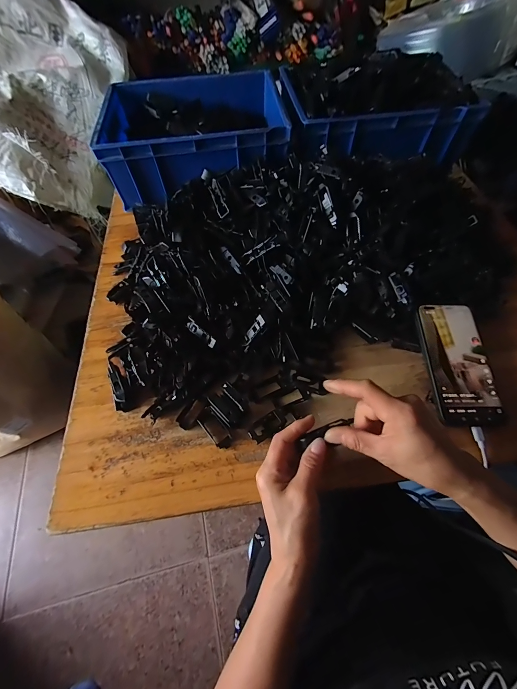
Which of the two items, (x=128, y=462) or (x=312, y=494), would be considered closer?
(x=312, y=494)

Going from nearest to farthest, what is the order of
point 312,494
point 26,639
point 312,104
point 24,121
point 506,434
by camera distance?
1. point 312,494
2. point 506,434
3. point 312,104
4. point 26,639
5. point 24,121

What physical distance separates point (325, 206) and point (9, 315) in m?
0.972

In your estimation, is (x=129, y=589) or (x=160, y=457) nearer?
(x=160, y=457)

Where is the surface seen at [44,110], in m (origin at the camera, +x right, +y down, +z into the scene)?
(-0.829, -0.906, 1.136)

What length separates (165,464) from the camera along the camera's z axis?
0.342 metres

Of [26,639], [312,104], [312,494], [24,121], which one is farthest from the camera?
[24,121]

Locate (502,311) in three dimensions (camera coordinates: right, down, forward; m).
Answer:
(0.355, -0.048, 0.427)

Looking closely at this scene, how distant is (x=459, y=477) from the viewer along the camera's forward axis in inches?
9.64

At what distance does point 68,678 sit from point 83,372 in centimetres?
93.6

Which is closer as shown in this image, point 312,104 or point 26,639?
point 312,104

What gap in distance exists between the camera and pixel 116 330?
44.6cm

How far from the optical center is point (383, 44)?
86.7 centimetres

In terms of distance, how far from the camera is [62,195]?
1.150 meters

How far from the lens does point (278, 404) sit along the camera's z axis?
0.373m

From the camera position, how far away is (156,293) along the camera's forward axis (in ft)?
1.362

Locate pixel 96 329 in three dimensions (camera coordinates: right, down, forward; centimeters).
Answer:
(-24.7, -2.4, 44.7)

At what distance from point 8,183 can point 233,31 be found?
129.4 cm

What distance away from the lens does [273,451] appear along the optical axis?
0.290 meters

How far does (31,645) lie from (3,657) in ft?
0.191

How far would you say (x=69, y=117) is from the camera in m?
1.177

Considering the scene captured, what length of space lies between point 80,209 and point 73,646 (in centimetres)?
146.6

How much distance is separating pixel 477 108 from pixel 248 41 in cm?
147.1
